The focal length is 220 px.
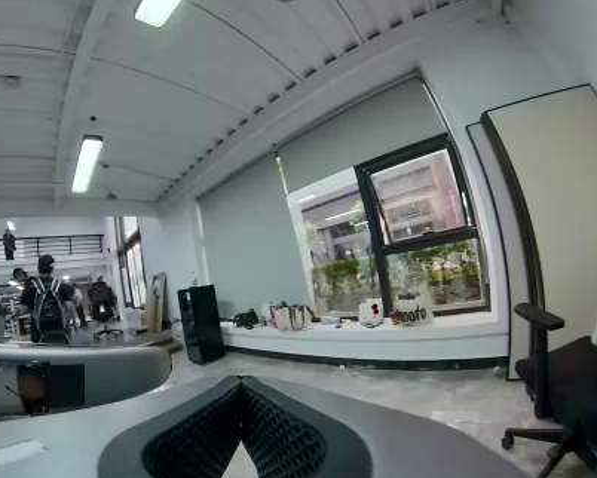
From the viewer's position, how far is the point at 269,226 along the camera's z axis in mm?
2341

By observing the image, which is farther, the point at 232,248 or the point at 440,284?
the point at 232,248

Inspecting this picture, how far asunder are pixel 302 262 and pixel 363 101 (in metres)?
1.560

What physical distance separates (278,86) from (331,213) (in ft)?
4.111

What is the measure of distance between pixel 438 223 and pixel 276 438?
1.950 meters

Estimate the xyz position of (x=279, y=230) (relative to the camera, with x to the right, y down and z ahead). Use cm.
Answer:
(-18.4, -8.4, 228.3)

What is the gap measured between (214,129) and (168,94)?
0.645 metres

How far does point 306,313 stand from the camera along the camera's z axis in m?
2.031

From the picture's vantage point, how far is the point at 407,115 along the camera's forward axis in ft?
5.597

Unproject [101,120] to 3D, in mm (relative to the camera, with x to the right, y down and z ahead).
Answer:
(-1715, -1161, 1448)

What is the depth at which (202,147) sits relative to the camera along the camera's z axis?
2.348 m

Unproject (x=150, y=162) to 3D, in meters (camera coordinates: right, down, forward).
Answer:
(-1.697, -0.960, 2.233)

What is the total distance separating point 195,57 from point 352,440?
81.95 inches

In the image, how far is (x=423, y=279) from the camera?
169.3 centimetres

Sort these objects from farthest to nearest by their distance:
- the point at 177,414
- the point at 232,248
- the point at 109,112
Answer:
the point at 232,248 > the point at 109,112 > the point at 177,414

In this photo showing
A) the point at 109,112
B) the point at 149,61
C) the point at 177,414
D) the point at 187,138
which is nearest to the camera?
the point at 177,414

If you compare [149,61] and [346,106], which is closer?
[149,61]

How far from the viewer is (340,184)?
2.035 meters

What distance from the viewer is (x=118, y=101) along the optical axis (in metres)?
1.373

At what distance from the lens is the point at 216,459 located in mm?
65

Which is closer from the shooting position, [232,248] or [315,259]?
[315,259]

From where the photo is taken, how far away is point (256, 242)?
2.424 metres

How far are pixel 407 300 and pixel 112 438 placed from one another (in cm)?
178.0
